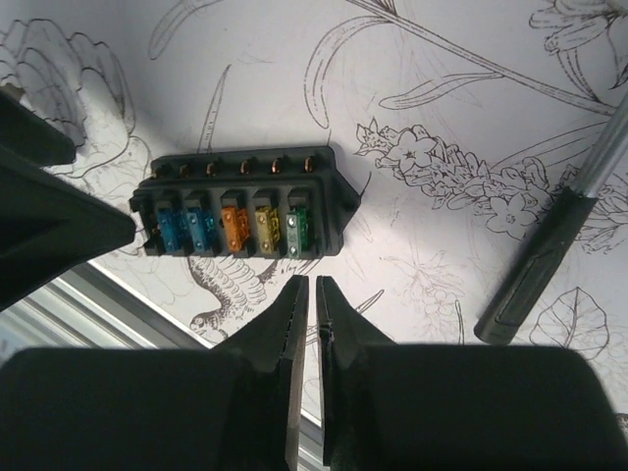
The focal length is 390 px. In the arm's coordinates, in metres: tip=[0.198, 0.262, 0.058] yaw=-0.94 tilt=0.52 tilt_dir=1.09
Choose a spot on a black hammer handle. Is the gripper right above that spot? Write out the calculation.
Black hammer handle: pixel (544, 266)
Going straight down, the gripper lands at: (315, 261)
Gap right in the image ≈ 0.094 m
Gap up in the image ≈ 0.000 m
Image right, in the arm's axes = (cos(yaw), sin(yaw)) = (cos(-0.94), sin(-0.94)) = (0.590, -0.808)
Image up, in the arm's axes = (-sin(yaw), cos(yaw)) = (0.808, 0.590)
Move = gap right · image right + gap up · image up = 0.094 · (0.590, -0.808) + 0.000 · (0.808, 0.590) = (0.055, -0.076) m
Goal = tip + move = (0.198, 0.262) + (0.055, -0.076) = (0.253, 0.186) m
Length of the move = √(0.055² + (-0.076)²) = 0.094 m
Lined up (within 0.02 m)? 0.094 ≥ 0.02, so no
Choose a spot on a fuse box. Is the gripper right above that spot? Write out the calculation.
Fuse box: pixel (241, 201)
Going straight down, the gripper lands at: (315, 261)
Gap right in the image ≈ -0.032 m
Gap up in the image ≈ 0.026 m
Image right, in the arm's axes = (cos(yaw), sin(yaw)) = (cos(-0.94), sin(-0.94)) = (0.590, -0.808)
Image up, in the arm's axes = (-sin(yaw), cos(yaw)) = (0.808, 0.590)
Move = gap right · image right + gap up · image up = -0.032 · (0.590, -0.808) + 0.026 · (0.808, 0.590) = (0.002, 0.041) m
Goal = tip + move = (0.198, 0.262) + (0.002, 0.041) = (0.200, 0.303) m
Length of the move = √(0.002² + 0.041²) = 0.041 m
Lined up (within 0.02 m)? 0.041 ≥ 0.02, so no
